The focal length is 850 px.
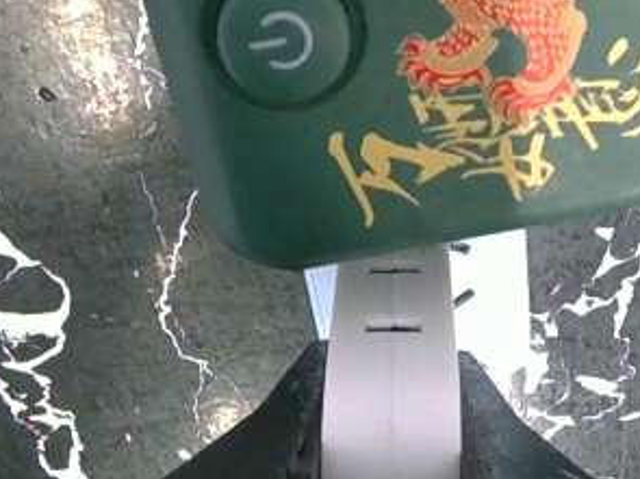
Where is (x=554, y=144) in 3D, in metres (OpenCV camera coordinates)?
(0.025, -0.010, 0.088)

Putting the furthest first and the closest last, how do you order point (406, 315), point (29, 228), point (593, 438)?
point (593, 438), point (29, 228), point (406, 315)

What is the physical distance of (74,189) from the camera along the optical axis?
0.184 meters

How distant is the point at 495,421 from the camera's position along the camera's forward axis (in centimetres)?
10.3

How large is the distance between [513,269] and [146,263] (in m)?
0.082

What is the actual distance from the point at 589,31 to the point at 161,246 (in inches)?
5.03

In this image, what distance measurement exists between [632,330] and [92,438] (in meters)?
0.140

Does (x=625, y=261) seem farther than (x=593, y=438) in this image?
No

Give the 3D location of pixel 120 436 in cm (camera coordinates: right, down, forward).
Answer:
(-5.0, 5.0, 22.0)

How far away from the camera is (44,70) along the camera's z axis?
0.561 feet

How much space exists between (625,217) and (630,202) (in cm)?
10.7

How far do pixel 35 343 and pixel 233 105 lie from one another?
0.451 ft

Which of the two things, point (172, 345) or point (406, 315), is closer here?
point (406, 315)

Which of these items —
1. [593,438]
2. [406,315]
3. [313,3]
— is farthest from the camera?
[593,438]

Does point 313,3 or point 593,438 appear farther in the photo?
point 593,438

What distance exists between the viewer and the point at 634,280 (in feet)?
0.666

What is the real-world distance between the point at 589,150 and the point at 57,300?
0.142 metres

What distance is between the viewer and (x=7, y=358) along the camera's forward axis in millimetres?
206

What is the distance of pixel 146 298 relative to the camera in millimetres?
199

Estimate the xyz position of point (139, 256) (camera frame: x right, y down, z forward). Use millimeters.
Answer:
(-40, 4, 193)

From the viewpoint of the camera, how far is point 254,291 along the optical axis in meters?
0.199

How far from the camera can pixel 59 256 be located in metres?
0.192

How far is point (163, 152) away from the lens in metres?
0.181
